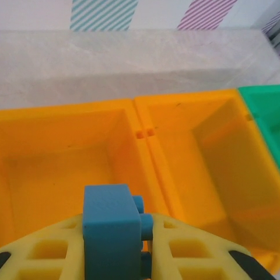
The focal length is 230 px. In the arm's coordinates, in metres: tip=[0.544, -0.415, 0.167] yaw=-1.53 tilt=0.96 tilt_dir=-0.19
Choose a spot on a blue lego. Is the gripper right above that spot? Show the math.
Blue lego: pixel (111, 230)
Where the gripper would land: (118, 227)
Offset right in the image: about -0.009 m
Offset up in the image: about -0.004 m
Image right, in the arm's axes = (cos(yaw), sin(yaw)) = (cos(-1.53), sin(-1.53)) = (0.041, -0.999)
Image up, in the arm's axes = (-sin(yaw), cos(yaw)) = (0.999, 0.041)
Move = offset right * image right + offset up * image up = -0.009 * (0.041, -0.999) + (-0.004) * (0.999, 0.041) = (-0.004, 0.009) m
Target = tip + move = (0.544, -0.415) + (-0.004, 0.009) = (0.540, -0.406) m
Distance to move = sqrt((-0.004)^2 + 0.009^2) = 0.010 m
Lined up (within 0.02 m)? 0.010 < 0.02, so yes
